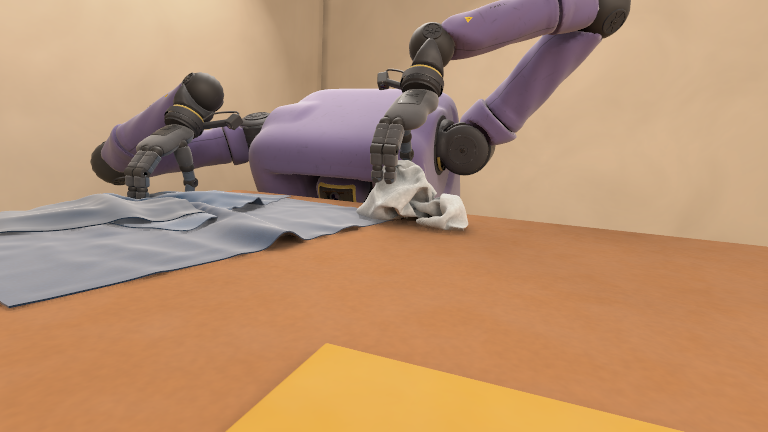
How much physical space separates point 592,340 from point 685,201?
1911 mm

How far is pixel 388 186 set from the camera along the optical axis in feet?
1.93

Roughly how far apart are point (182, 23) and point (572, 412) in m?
1.62

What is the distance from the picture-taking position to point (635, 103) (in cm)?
174.3

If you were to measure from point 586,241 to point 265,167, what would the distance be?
0.61m

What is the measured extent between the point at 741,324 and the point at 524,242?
0.23 meters

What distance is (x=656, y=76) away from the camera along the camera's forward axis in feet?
5.59

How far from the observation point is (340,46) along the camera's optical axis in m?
2.19

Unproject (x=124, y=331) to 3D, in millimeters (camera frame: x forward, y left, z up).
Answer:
(214, 140, -62)

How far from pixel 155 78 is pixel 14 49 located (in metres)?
0.38

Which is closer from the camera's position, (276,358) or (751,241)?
(276,358)

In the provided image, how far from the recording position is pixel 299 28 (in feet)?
6.60

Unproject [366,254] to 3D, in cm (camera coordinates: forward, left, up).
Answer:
(39.5, 1.7, -3.8)

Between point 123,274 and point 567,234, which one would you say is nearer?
point 123,274

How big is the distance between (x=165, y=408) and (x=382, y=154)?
0.42 metres

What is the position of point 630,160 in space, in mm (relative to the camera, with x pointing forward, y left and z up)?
(1779, -1101, 248)

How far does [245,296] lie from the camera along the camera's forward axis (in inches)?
10.70

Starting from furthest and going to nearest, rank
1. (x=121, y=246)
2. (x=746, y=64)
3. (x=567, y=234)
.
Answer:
1. (x=746, y=64)
2. (x=567, y=234)
3. (x=121, y=246)

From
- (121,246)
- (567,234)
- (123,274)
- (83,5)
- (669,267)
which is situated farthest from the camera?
(83,5)

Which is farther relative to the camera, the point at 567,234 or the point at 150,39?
the point at 150,39

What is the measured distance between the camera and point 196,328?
222 millimetres

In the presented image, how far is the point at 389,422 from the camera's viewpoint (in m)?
0.15

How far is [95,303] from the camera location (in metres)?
0.25
